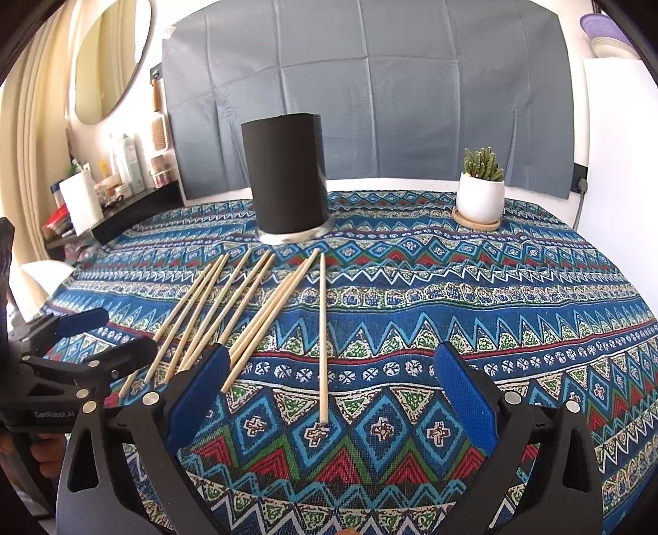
**Question:** How far does the small potted succulent at column 480, row 196 sit from point column 217, row 388 (inches)? Answer in JSON.
**Answer:** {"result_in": 14.6}

**Question:** From the camera's viewpoint, is point column 450, row 199 closer in than the small potted succulent at column 480, row 196? Answer in JSON.
**Answer:** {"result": false}

**Question:** Is the distance from the camera to point column 390, row 225 smaller than the distance from the camera to point column 279, row 198? Answer in JSON.
**Answer:** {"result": false}

**Question:** Depth estimate for point column 353, row 83, please. Use inches. Answer in JSON.
**Answer:** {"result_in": 17.8}

**Question:** Please tell me whether point column 334, row 157 or point column 370, row 237 is farther from the camera. Answer in JSON.
**Answer:** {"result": "point column 334, row 157"}

**Question:** Checking: how far is point column 279, row 198 from point column 370, row 237 (inches)? Answer in JSON.
**Answer:** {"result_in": 5.0}

**Question:** How far away does point column 217, row 388 sit from the point where this was shot (inches)? Answer in JSON.
**Answer:** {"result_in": 3.6}

**Question:** What is the distance between point column 450, row 199 and point column 353, row 83, measured point to point (inches)? Answer in JSON.
**Answer:** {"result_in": 13.4}

